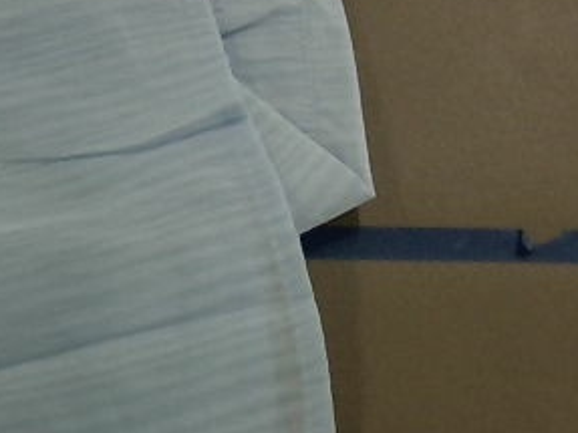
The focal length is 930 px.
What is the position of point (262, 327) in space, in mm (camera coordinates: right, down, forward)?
(-7, 28, 238)

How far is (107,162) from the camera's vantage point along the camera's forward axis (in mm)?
255

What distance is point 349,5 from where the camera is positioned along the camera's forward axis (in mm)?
287

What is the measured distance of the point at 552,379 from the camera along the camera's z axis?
244 mm

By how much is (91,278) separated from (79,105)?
54 millimetres

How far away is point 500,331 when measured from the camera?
249 millimetres

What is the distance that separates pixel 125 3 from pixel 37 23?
0.089 ft

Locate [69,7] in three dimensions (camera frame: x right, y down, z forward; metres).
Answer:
(-0.066, -0.063, 0.276)

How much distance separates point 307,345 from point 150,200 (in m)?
0.057

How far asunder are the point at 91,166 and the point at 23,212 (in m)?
0.023

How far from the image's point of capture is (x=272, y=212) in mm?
245

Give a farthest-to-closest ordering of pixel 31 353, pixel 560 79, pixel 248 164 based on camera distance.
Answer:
1. pixel 560 79
2. pixel 248 164
3. pixel 31 353

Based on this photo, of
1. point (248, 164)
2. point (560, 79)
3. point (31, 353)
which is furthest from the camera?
point (560, 79)

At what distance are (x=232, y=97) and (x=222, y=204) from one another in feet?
0.112

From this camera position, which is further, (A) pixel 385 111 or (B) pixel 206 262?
(A) pixel 385 111

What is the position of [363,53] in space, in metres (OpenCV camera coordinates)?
(0.022, -0.049, 0.280)

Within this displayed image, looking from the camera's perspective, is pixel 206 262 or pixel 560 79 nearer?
pixel 206 262

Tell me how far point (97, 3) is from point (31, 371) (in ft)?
0.371

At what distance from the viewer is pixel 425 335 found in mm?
248

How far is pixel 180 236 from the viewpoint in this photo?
9.65 inches

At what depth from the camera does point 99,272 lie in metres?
0.242

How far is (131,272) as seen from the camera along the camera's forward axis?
242 millimetres

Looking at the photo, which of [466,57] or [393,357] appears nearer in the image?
[393,357]
